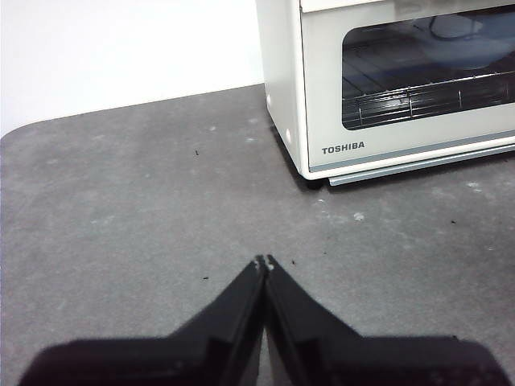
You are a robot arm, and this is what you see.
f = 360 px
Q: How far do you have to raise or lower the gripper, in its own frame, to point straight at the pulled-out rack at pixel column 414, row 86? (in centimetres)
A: The up/down offset of the pulled-out rack at pixel column 414, row 86 from the tool axis, in the tool frame, is 5 cm up.
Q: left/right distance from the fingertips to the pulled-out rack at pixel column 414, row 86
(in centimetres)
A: Roughly 13 cm right for the pulled-out rack at pixel column 414, row 86.
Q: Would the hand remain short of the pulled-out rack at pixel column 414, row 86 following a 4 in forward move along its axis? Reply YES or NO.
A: YES
